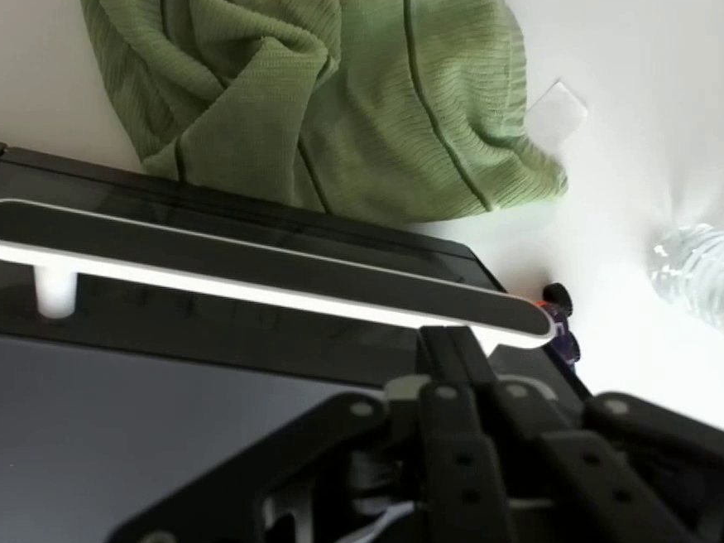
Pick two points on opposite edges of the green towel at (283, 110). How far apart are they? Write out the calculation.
Actual size ≈ 24.6 cm
Edge pixels: (116, 110), (525, 110)
Size in the image = 525 − 116 = 409 px
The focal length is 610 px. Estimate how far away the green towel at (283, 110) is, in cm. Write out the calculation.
Depth = focal length × actual size / size in the image = 610 × 24.6 / 409 = 36.7 cm
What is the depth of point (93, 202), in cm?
31.0
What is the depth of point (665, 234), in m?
0.472
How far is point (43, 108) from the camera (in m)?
0.360
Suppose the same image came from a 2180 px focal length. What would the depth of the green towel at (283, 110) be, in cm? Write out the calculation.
Depth = focal length × actual size / size in the image = 2180 × 24.6 / 409 = 131.1 cm
